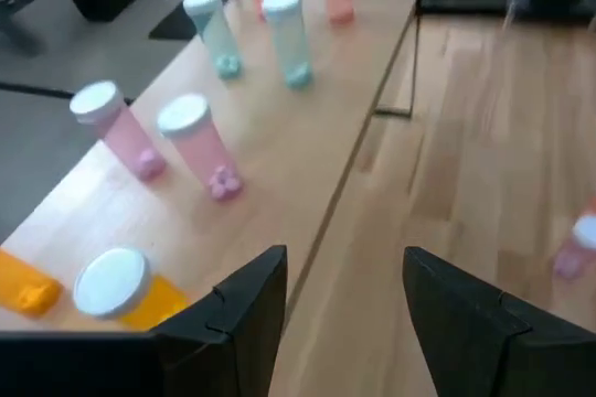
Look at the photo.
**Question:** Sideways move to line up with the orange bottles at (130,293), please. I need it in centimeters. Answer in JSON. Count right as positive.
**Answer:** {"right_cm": -7.4}

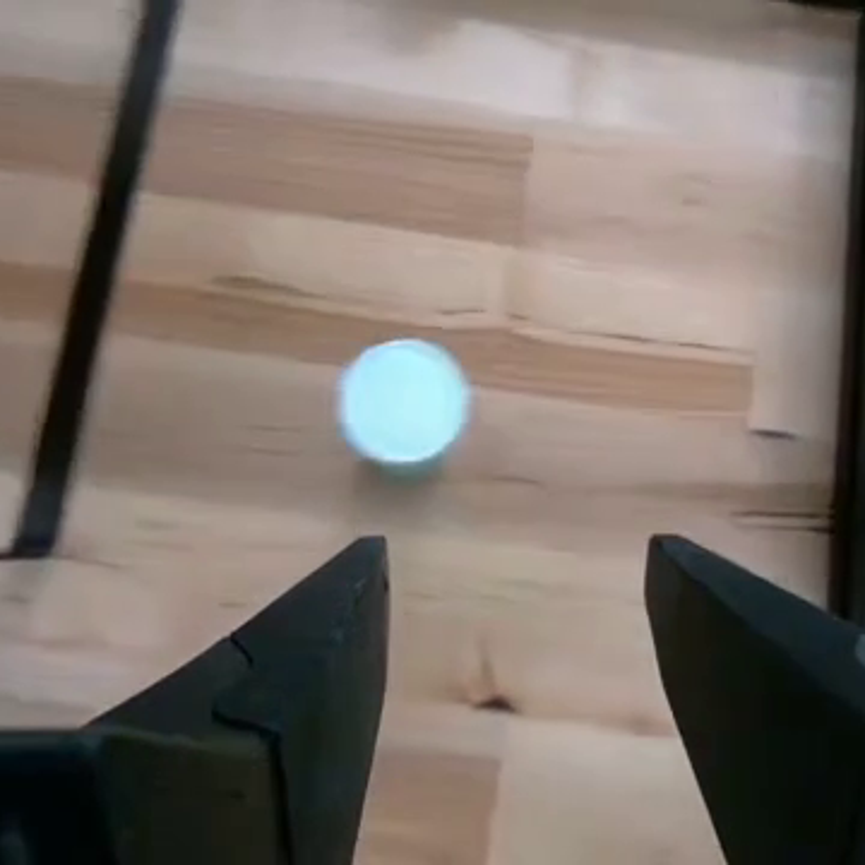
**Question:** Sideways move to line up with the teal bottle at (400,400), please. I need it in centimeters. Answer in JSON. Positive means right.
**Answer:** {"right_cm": -2.3}

